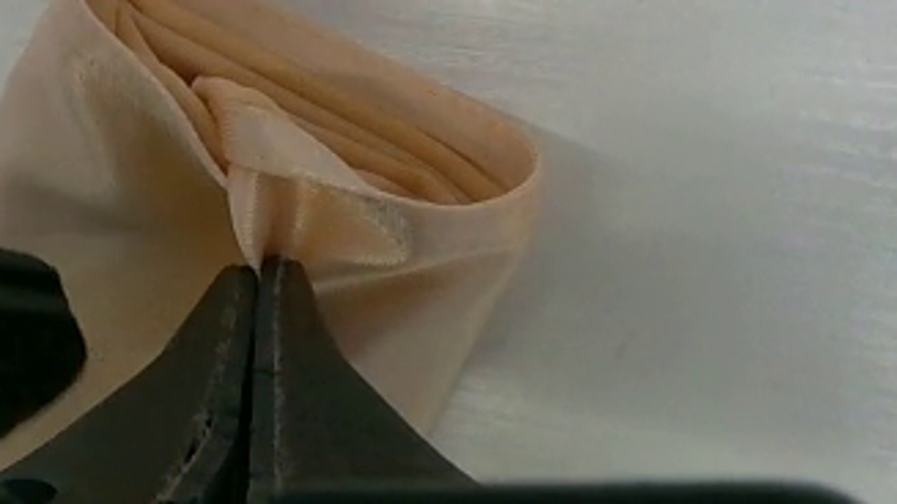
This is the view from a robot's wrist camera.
How far is the cloth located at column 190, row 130 in front of your fingers, counting only the gripper's forward direction (mm)?
=> 23mm.
Which way is the cloth from the gripper, left or right?
=> Left.
